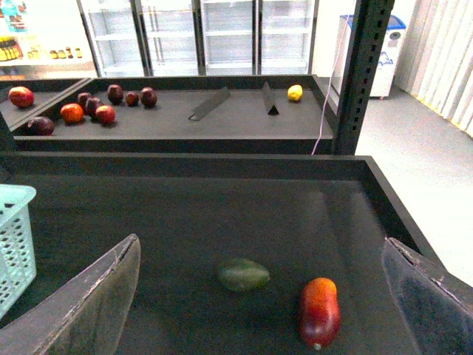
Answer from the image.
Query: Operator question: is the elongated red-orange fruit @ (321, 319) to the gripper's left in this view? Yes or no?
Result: No
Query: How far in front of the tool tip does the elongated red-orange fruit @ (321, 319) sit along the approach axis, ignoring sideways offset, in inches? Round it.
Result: Roughly 8in
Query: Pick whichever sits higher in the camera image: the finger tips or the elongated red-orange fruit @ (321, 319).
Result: The finger tips
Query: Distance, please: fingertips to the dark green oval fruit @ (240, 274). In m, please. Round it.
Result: Roughly 0.45m
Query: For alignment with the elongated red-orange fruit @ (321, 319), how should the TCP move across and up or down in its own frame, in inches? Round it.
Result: 5in right, 13in down
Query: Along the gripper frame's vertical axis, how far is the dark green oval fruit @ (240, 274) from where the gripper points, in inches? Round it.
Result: 13in down
